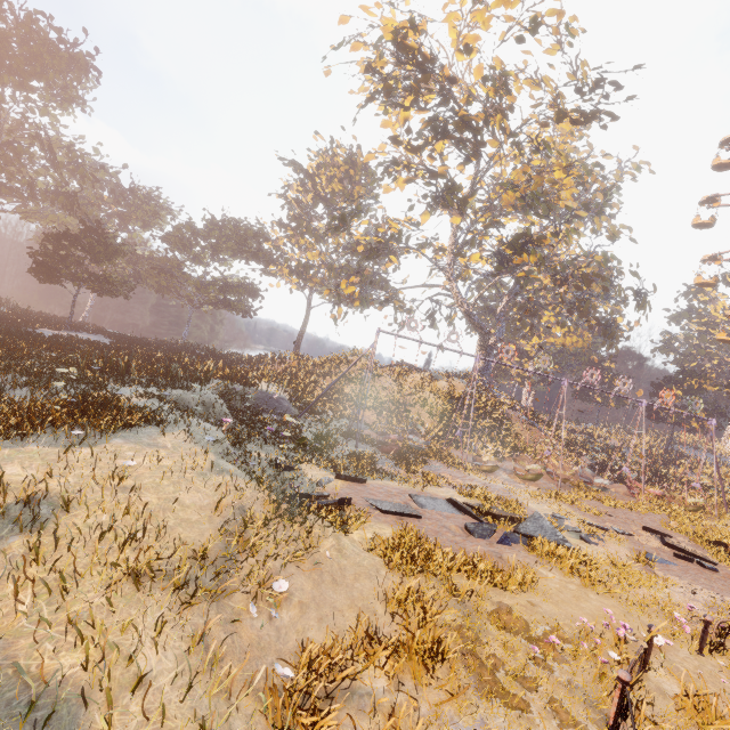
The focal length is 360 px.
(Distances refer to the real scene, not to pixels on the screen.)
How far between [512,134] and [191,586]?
90.2ft

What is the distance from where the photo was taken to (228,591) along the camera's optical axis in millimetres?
5367

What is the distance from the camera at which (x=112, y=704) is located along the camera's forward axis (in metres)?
3.21

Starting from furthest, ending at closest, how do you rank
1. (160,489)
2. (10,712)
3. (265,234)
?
(265,234) → (160,489) → (10,712)

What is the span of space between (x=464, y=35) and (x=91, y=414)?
24.7 m

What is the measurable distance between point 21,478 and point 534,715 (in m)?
8.56

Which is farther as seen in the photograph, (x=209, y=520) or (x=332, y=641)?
(x=209, y=520)

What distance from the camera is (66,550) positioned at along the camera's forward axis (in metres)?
5.09

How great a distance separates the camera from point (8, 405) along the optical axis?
8281 mm

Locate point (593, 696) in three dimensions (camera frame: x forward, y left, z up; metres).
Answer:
(5.25, -3.29, -4.77)

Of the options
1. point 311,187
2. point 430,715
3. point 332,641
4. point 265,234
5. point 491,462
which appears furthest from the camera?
point 311,187

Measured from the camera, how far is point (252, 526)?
270 inches

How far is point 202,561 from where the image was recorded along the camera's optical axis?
18.1ft

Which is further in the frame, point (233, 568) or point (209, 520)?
point (209, 520)

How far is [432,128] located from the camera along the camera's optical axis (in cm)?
2139

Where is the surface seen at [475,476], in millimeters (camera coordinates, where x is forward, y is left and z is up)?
(18453, -5565, -5622)

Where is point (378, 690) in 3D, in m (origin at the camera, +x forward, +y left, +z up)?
(4.64, -0.17, -4.14)

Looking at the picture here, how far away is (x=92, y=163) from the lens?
133ft

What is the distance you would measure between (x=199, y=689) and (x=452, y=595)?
185 inches

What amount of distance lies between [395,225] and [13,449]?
23426 millimetres

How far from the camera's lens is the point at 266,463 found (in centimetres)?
1263

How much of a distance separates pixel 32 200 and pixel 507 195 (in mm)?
42608

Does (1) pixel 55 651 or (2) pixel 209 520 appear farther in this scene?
(2) pixel 209 520
